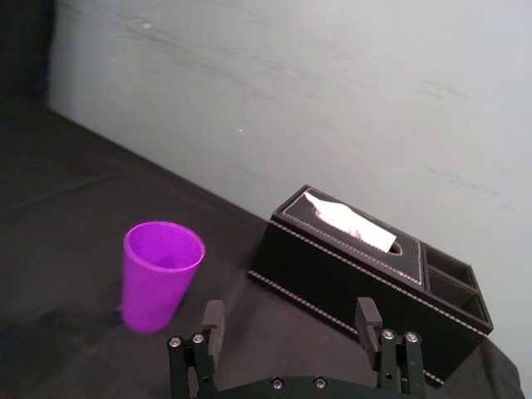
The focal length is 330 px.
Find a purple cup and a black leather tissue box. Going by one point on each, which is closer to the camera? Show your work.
Purple cup: at (160, 275), depth ≈ 24.4 cm
Black leather tissue box: at (373, 257), depth ≈ 34.3 cm
Comparison: 24.4 < 34.3
Closer: purple cup
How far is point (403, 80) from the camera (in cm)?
62.3
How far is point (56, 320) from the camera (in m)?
0.27
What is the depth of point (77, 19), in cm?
86.2
